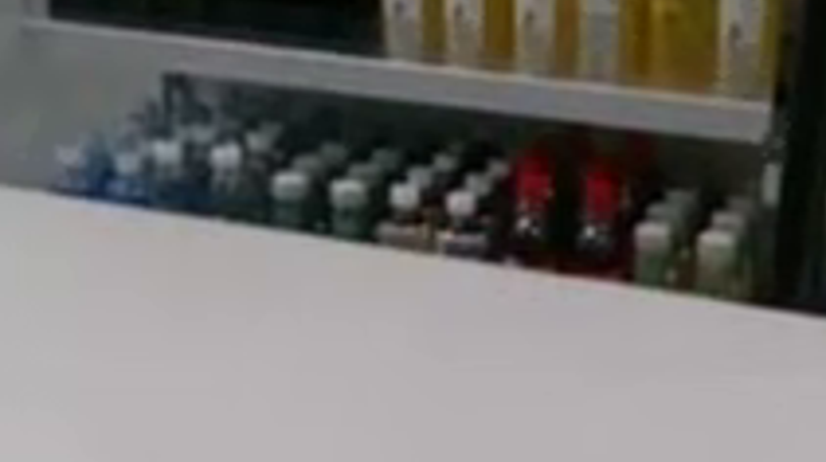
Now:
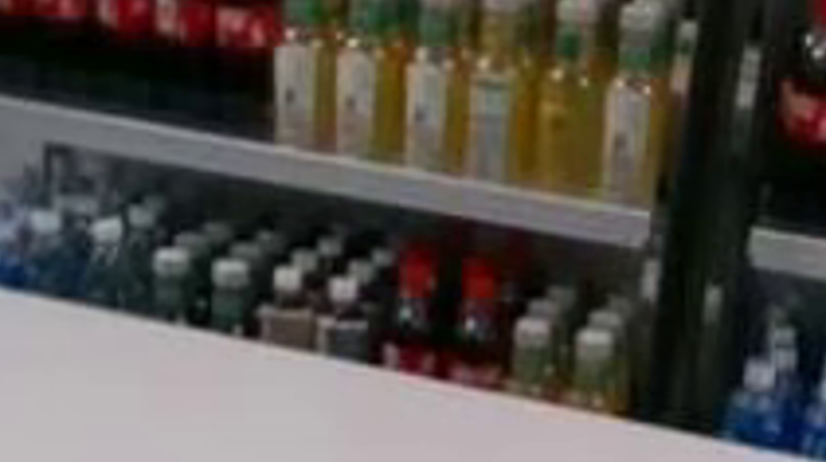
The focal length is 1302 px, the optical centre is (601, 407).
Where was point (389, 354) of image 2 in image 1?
[508, 265]
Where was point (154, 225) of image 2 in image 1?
[272, 149]
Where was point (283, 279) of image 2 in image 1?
[401, 197]
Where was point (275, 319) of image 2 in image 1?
[394, 236]
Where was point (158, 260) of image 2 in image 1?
[277, 184]
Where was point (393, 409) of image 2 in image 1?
[511, 306]
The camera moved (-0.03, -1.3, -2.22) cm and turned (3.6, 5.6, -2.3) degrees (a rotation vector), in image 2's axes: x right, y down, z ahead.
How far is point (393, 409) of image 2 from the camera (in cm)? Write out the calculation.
Same point in image 1: (511, 306)
Lens distortion: small
Corrected for the turn = (511, 306) rotated by (-3.6, -5.6, 2.3) degrees = (385, 381)
Disparity in y = 381 - 409 = -28 px
Pixels from centre = 381 - 407 = -26 px
Depth = (focal length × move down - pixels from centre × move ahead) / disparity = (1302 × (-1.3) - (-26) × (-2.22)) / (-28) = (-1692.6 - 57.72) / (-28) = -1750.32 / (-28) = 62.5 cm
